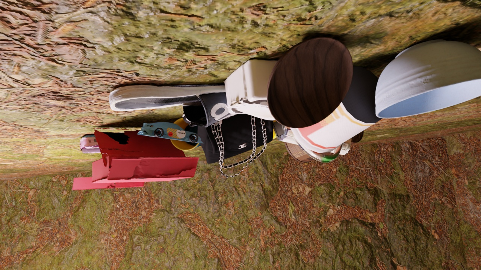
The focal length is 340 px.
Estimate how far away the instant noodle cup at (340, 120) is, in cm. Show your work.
Endpoints: (303, 147), (376, 76)
Physical span ≈ 16.9 cm
Span in pixels = √((376 - 303)² + (147 - 76)²) = 102 px
Depth = focal length · physical span / span in pixels = 340 · 16.9 / 102 = 56.3 cm
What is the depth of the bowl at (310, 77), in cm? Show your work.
Endpoints: (310, 39), (310, 125)
Physical span ≈ 10.8 cm
Span in pixels = 125 - 39 = 86 px
Depth = focal length · physical span / span in pixels = 340 · 10.8 / 86 = 42.7 cm
